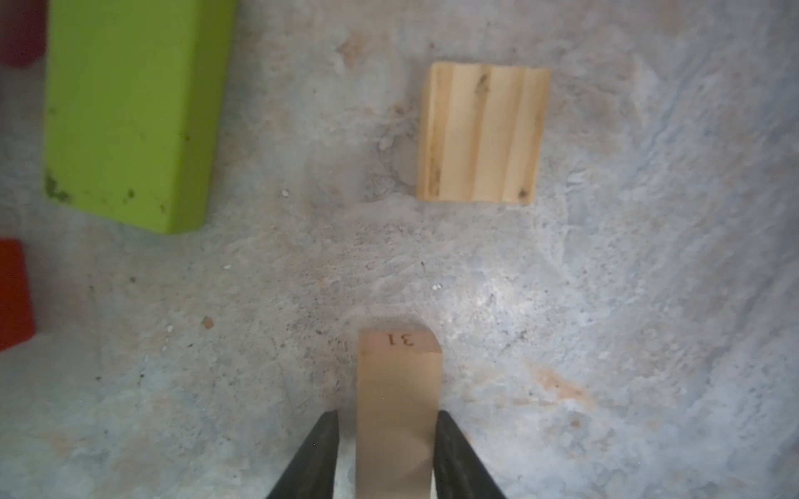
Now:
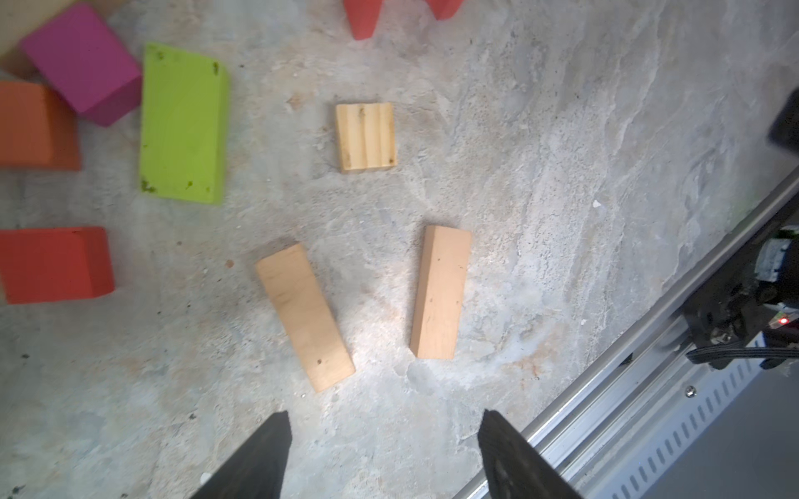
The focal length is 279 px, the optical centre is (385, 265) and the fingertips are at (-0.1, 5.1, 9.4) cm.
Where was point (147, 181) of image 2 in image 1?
[54, 181]
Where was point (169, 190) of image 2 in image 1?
[93, 200]
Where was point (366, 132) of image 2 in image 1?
[483, 128]
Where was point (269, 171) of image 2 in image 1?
[288, 179]
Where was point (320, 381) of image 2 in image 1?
out of view
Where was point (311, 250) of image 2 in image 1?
[340, 322]
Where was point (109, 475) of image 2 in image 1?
out of view
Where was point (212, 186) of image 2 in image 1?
[169, 203]
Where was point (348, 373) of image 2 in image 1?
out of view
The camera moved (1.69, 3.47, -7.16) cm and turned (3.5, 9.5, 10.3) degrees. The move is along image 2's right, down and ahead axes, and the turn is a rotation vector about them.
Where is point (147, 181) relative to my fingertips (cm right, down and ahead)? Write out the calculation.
In image 1: (54, 181)
Lens distortion: small
Without the rotation = (54, 181) rotated by (-3.5, -9.5, -10.3) degrees = (-93, 260)
Disparity in x = -93 - 147 = -240 px
Pixels from centre = -93 - 385 = -478 px
Depth = (focal length · move right - pixels from centre · move ahead) / disparity = (279 · 1.69 - (-478) · (-7.16)) / (-240) = (471.51 - 3422.48) / (-240) = -2950.97 / (-240) = 12.3 cm
Right of the camera ≈ -10.5 cm
Down from the camera ≈ -3.5 cm
Offset = (right, down, depth) - fingertips = (-10.5, -3.5, 12.3) - (-0.1, 5.1, 9.4) = (-10.4, -8.6, 2.9) cm
Would closing now pinch that exact spot? no
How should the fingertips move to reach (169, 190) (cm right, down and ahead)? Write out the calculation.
In image 1: (93, 200)
Lens distortion: small
Without the rotation = (93, 200) rotated by (-3.5, -9.5, -10.3) degrees = (-30, 274)
Disparity in x = -30 - 169 = -199 px
Pixels from centre = -30 - 385 = -415 px
Depth = (focal length · move right - pixels from centre · move ahead) / disparity = (279 · 1.69 - (-415) · (-7.16)) / (-199) = (471.51 - 2971.4) / (-199) = -2499.89 / (-199) = 12.6 cm
Right of the camera ≈ -9.7 cm
Down from the camera ≈ -3.2 cm
Offset = (right, down, depth) - fingertips = (-9.7, -3.2, 12.6) - (-0.1, 5.1, 9.4) = (-9.6, -8.3, 3.2) cm
Would closing now pinch that exact spot? no
